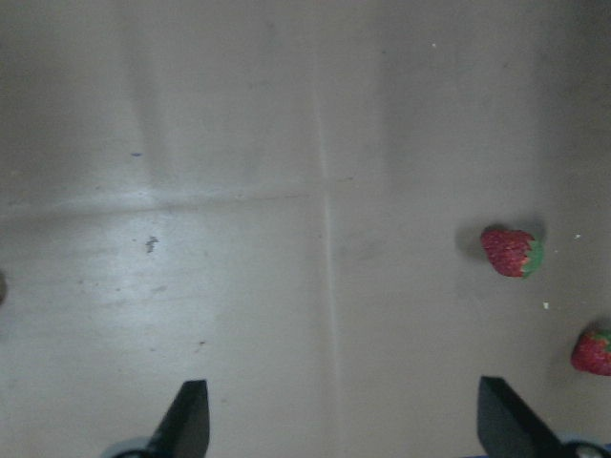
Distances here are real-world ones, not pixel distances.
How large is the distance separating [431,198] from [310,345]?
0.138 m

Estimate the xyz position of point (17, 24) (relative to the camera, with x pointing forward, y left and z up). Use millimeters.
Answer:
(267, 176, 124)

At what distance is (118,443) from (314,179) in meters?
0.261

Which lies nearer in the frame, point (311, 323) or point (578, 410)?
point (311, 323)

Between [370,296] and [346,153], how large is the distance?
0.342 ft

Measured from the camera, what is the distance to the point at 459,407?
0.347 m

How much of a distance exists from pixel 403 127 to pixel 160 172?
16.1cm

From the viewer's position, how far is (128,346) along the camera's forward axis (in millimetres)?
328

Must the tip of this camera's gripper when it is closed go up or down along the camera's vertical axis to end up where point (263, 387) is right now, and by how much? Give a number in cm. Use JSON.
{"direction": "down", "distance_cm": 6.4}

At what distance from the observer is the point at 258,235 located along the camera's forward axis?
1.004ft

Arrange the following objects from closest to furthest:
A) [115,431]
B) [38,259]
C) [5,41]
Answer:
[5,41]
[38,259]
[115,431]

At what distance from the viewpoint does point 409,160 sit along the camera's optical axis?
0.963 feet

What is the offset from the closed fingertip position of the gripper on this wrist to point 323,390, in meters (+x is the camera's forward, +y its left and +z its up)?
(0.181, 0.000, -0.067)

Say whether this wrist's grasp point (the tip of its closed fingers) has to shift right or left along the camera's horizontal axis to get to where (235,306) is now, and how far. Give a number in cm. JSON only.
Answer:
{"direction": "left", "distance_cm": 6.4}

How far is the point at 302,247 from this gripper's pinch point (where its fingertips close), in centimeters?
15.6

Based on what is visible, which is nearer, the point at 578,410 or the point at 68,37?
the point at 68,37

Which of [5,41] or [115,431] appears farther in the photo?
[115,431]

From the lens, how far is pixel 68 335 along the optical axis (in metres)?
0.324

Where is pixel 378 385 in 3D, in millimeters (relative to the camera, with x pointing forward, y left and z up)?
(341, -54, -120)

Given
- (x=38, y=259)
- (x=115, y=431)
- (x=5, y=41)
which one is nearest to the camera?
(x=5, y=41)

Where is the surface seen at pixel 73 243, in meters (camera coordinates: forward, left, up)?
(0.305, 0.161, -0.010)

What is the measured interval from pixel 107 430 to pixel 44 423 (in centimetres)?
4.9

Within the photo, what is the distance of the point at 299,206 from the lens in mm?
301

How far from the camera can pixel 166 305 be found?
31.9 cm

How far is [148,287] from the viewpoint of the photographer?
315mm

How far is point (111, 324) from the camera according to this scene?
12.70 inches
